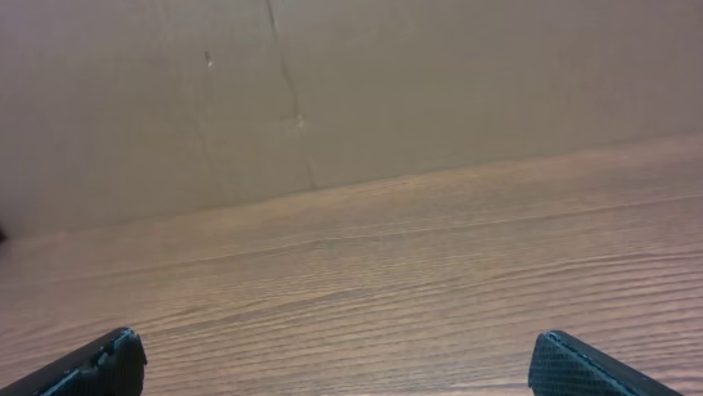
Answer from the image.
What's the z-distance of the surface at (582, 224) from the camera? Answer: 43.5 centimetres
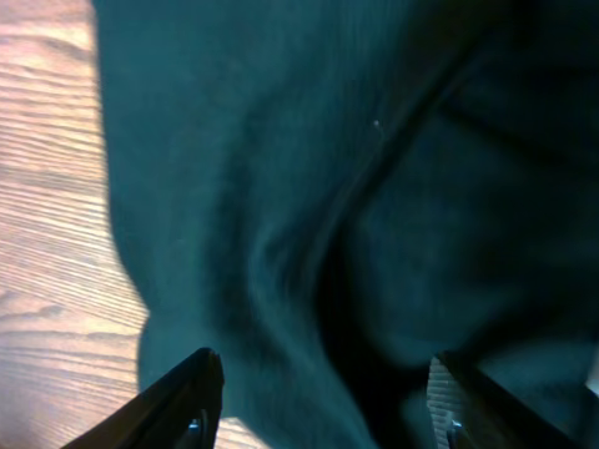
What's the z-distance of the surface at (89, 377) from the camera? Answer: 28.6 centimetres
